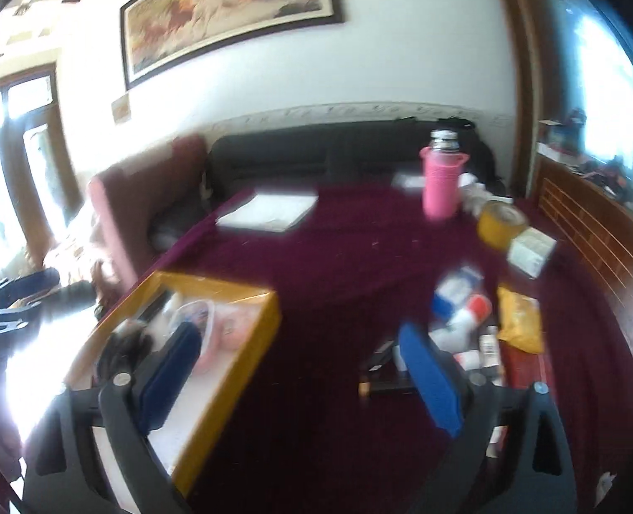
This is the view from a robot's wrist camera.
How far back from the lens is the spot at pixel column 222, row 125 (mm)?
1589 mm

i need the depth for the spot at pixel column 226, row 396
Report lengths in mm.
193 mm

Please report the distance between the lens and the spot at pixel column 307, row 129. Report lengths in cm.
141.4 cm

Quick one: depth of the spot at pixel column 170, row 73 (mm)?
1348 mm

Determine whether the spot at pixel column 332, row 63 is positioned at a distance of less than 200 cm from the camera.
Yes

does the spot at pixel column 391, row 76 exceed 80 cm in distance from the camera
Yes

